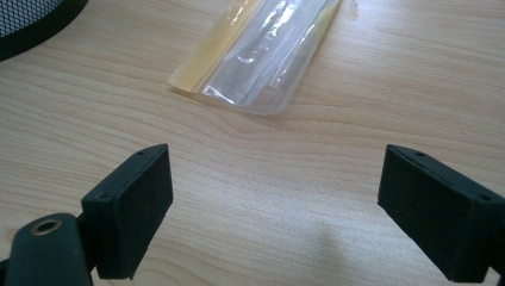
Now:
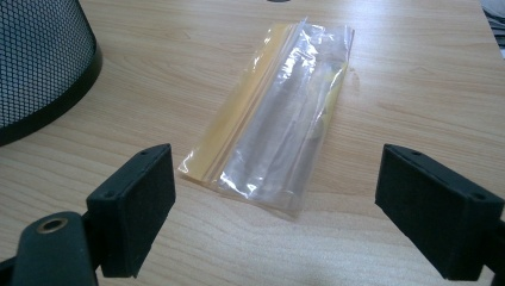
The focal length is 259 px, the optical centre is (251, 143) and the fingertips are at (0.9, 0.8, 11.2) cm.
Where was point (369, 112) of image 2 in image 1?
[365, 35]
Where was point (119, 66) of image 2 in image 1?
out of view
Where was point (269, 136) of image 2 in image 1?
[258, 53]
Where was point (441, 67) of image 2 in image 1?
out of view
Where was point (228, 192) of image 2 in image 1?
[215, 102]
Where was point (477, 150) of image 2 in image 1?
[473, 69]
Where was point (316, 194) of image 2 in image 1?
[305, 106]
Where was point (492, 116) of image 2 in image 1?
[493, 38]
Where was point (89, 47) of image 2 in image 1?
out of view
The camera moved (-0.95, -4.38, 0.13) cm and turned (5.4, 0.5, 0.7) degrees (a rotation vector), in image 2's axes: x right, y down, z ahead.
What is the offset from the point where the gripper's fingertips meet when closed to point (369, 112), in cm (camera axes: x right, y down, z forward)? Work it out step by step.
Match in image 1: (365, 35)
Lens distortion: small
Without the rotation = (365, 35) rotated by (-5.4, -0.5, -0.7) degrees = (357, 62)
Parallax in y = 62 - 112 = -50 px
Pixels from centre = 62 - 143 = -81 px
Depth = (focal length · move down - pixels from centre · move ahead) / parallax = (259 · (-4.38) - (-81) · 0.13) / (-50) = (-1134.42 - (-10.53)) / (-50) = -1123.89 / (-50) = 22.5 cm
Right of the camera = (x - centre x) · depth / focal length = (369 - 251) · 22.5 / 259 = 10.3 cm
Down from the camera = (y - centre y) · depth / focal length = (112 - 143) · 22.5 / 259 = -2.7 cm
Offset = (right, down, depth) - fingertips = (10.3, -2.7, 22.5) - (0.9, 0.8, 11.2) = (9.4, -3.5, 11.3) cm
If I closed now, would that point be between the fingertips? no
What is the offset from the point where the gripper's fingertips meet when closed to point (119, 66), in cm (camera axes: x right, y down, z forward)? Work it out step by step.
Match in image 1: out of view, so can't triangulate
Estimated depth ≈ 27.0 cm
Right of the camera = (x - centre x) · depth / focal length = (119 - 251) · 27.0 / 259 = -13.8 cm
Down from the camera = (y - centre y) · depth / focal length = (66 - 143) · 27.0 / 259 = -8.0 cm
Offset = (right, down, depth) - fingertips = (-13.8, -8.0, 27.0) - (0.9, 0.8, 11.2) = (-14.7, -8.8, 15.8) cm
If I closed now, would that point be between the fingertips? no
